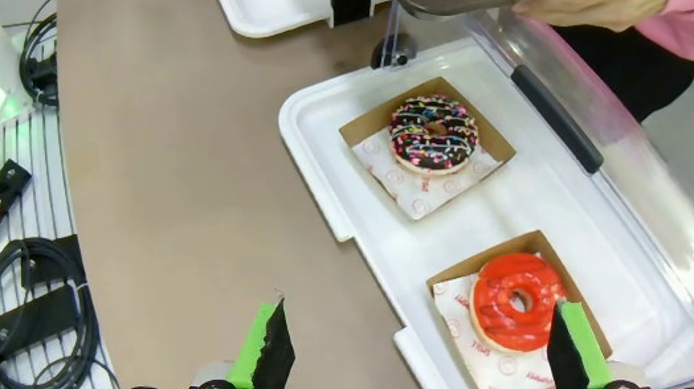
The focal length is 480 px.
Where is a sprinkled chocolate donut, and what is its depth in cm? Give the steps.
Location: (433, 131)
Endpoints: (390, 134), (477, 134)
Apparent span = 477 - 390 = 87 px
Real span: about 9.1 cm
Distance = focal length * real span / apparent span = 480 * 9.1 / 87 = 50.2 cm
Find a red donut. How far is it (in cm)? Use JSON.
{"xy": [510, 277], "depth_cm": 41.9}
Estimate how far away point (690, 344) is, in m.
0.421
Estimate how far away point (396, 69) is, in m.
0.545
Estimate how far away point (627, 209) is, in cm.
50.4
